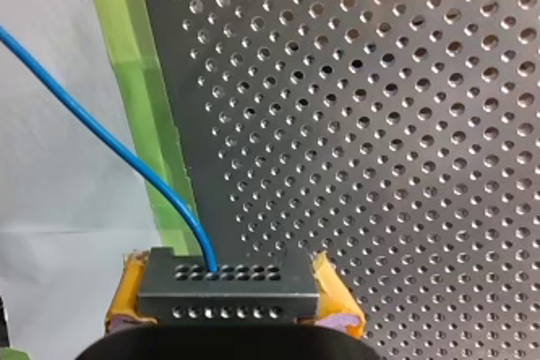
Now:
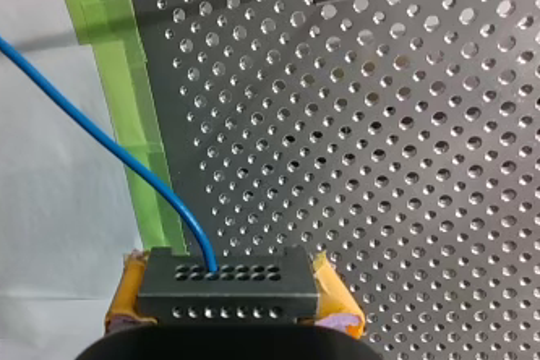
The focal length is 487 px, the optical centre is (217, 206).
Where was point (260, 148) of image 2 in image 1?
[263, 60]
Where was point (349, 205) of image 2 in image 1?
[356, 120]
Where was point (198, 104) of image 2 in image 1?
[196, 13]
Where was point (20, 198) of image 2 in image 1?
[15, 127]
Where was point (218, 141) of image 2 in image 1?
[218, 55]
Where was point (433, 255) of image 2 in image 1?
[444, 171]
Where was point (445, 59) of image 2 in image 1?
out of view
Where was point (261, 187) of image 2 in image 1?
[264, 104]
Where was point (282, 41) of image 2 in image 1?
out of view
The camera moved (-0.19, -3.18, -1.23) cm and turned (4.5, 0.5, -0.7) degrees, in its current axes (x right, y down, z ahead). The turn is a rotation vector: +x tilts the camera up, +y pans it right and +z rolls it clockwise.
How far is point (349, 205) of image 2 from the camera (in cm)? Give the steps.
Same point in image 1: (356, 120)
Lens distortion: small
With the camera's turn undone = (356, 120) rotated by (-4.5, -0.5, 0.7) degrees = (351, 161)
Disparity in y = 161 - 205 = -44 px
Pixels from centre = 161 - 206 = -45 px
Depth = (focal length × move down - pixels from centre × move ahead) / disparity = (487 × (-3.18) - (-45) × (-1.23)) / (-44) = (-1548.66 - 55.35) / (-44) = -1604.01 / (-44) = 36.5 cm
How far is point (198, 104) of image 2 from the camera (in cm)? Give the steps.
Same point in image 1: (196, 13)
Lens distortion: small
With the camera's turn undone = (196, 13) rotated by (-4.5, -0.5, 0.7) degrees = (194, 56)
Disparity in y = 56 - 104 = -48 px
Pixels from centre = 56 - 206 = -150 px
Depth = (focal length × move down - pixels from centre × move ahead) / disparity = (487 × (-3.18) - (-150) × (-1.23)) / (-48) = (-1548.66 - 184.5) / (-48) = -1733.16 / (-48) = 36.1 cm
